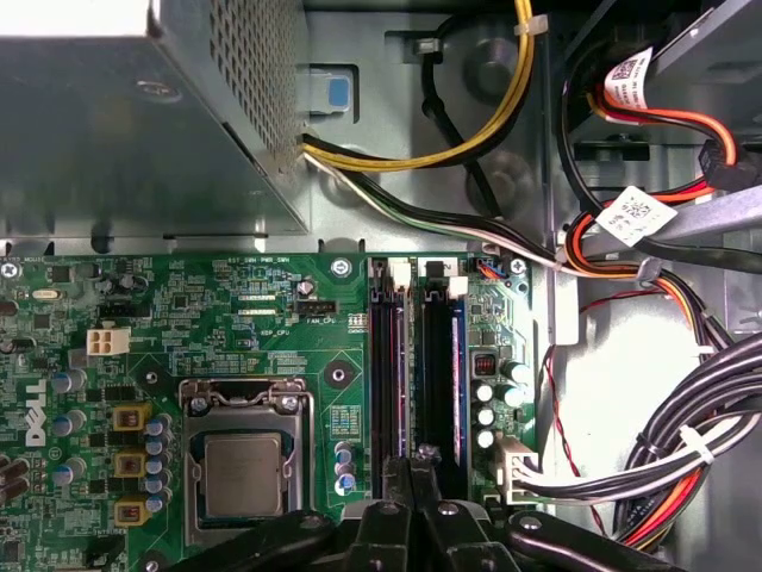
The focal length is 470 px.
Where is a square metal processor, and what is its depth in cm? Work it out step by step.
Pixel: (242, 464)
Opposite edges: (241, 433), (243, 517)
Apparent size = sqrt((243 - 241)^2 + (517 - 433)^2) = 84 px
Physical size: about 3.2 cm
Depth = focal length * physical size / apparent size = 470 * 3.2 / 84 = 17.9 cm
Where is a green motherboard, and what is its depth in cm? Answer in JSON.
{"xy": [192, 398], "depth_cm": 18.7}
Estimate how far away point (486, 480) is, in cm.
18.5
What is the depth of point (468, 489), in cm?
17.9
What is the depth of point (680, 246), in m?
0.130
